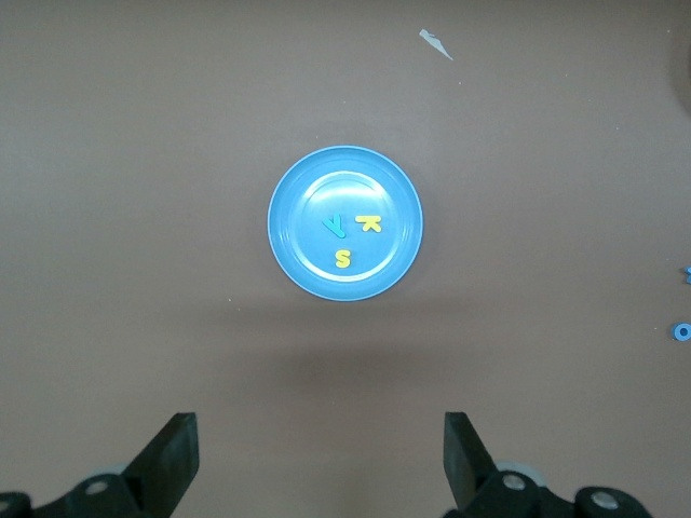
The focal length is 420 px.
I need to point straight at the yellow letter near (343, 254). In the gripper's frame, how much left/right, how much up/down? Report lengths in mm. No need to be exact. 3 millimetres to the right, then 41 millimetres up
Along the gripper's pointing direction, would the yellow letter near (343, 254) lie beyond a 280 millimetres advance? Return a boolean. true
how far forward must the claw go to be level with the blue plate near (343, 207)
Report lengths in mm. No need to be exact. around 393 millimetres
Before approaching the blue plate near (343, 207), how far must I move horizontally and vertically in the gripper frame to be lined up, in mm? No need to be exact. 3 millimetres to the right, then 101 millimetres up
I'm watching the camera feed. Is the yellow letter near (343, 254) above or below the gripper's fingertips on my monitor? above
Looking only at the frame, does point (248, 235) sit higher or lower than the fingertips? higher
